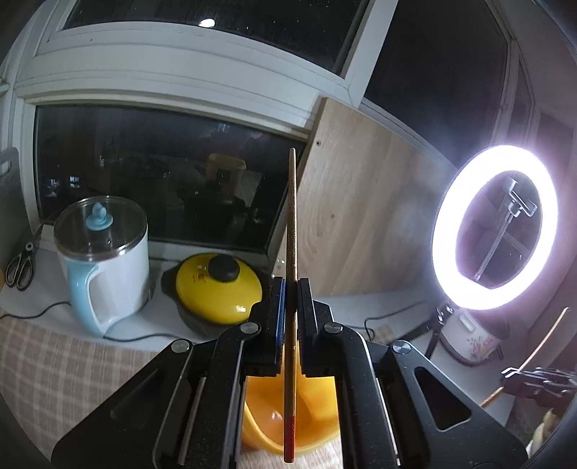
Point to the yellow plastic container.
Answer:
(310, 408)

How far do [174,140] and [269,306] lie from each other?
390mm

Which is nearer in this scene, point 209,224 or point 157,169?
point 157,169

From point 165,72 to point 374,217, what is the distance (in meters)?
0.497

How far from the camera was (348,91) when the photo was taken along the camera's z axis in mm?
354

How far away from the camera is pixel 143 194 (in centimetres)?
38.7

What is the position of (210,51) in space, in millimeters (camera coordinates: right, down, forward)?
(-119, -271, 243)

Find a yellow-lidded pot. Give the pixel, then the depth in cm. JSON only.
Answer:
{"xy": [216, 289], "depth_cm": 30.7}

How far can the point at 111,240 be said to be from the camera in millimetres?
231

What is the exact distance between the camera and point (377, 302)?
1.902ft

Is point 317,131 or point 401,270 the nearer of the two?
point 317,131

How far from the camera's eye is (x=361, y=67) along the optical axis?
33.2 cm

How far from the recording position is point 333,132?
0.357m

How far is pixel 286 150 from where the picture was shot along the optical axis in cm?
44.0

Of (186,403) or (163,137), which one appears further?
(163,137)

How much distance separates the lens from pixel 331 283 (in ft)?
1.701

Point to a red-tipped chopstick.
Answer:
[290, 231]

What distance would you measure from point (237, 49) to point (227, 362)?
1.250 feet

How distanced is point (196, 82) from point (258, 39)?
13.3 centimetres

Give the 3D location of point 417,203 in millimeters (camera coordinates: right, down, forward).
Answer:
(342, -66, 518)
